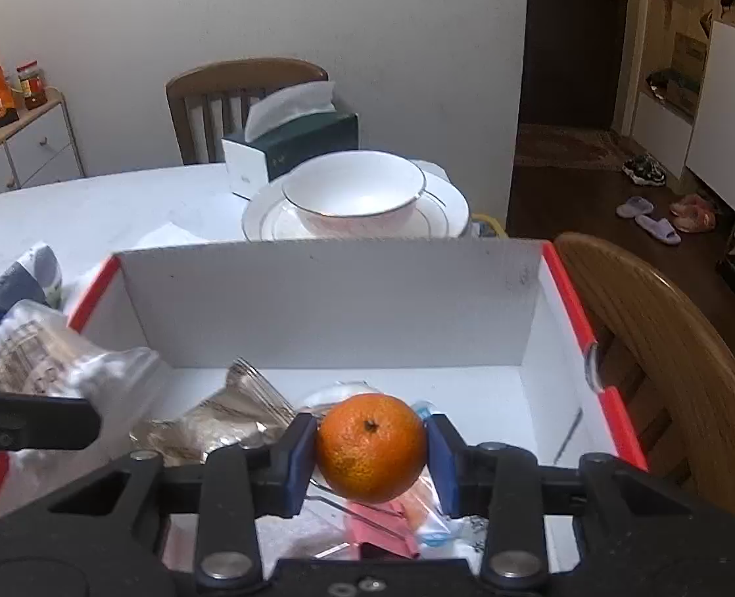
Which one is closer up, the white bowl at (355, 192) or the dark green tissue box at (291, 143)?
white bowl
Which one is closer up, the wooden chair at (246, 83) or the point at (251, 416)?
point at (251, 416)
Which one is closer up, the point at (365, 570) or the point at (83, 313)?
point at (365, 570)
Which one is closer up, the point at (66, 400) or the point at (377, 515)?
point at (66, 400)
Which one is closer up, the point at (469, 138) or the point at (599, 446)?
point at (599, 446)
